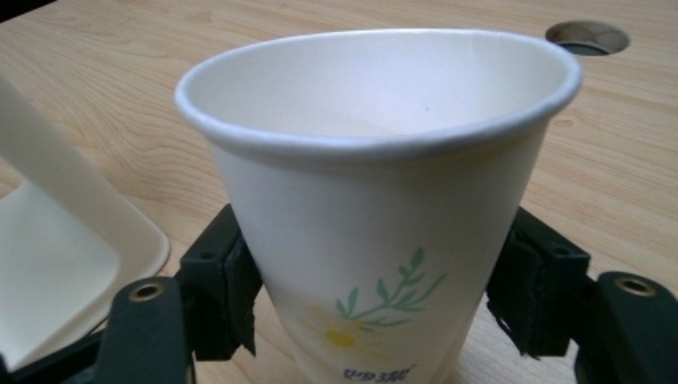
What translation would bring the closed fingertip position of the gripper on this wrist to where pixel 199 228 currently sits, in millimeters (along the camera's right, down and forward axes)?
(-77, 11, 57)

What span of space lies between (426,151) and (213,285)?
4.9 centimetres

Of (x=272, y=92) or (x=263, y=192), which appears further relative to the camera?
(x=272, y=92)

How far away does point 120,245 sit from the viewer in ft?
0.453

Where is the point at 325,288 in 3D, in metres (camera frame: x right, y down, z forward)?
(-0.002, 0.016, 0.057)

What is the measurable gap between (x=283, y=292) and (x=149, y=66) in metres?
0.290

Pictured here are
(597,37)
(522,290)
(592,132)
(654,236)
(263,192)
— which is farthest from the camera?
(597,37)

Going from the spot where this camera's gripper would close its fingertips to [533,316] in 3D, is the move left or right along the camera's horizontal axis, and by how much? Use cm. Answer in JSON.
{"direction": "right", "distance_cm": 3.0}

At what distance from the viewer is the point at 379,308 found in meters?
0.058

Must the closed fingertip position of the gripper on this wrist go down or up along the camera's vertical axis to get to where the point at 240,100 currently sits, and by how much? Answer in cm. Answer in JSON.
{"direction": "up", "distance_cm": 2.6}

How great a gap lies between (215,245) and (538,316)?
0.066m

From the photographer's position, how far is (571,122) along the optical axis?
0.186m

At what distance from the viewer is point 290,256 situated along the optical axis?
5.6cm

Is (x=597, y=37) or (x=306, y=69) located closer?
(x=306, y=69)

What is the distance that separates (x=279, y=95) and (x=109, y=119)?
0.718 ft

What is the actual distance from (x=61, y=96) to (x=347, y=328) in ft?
1.038

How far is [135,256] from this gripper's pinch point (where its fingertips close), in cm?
10.1

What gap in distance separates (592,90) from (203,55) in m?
0.277

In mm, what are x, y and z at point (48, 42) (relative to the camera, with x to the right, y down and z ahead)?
(-288, -148, 343)

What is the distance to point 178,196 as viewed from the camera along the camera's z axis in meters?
0.185

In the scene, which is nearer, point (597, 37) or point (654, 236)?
point (654, 236)

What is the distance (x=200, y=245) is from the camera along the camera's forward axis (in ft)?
0.232

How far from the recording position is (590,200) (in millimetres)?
153

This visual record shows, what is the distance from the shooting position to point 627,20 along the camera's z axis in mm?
244

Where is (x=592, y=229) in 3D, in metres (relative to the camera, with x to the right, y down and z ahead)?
(0.106, 0.016, 0.144)

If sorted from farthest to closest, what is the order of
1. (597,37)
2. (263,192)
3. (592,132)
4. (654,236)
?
1. (597,37)
2. (592,132)
3. (654,236)
4. (263,192)

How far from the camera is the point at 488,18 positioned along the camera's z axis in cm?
27.0
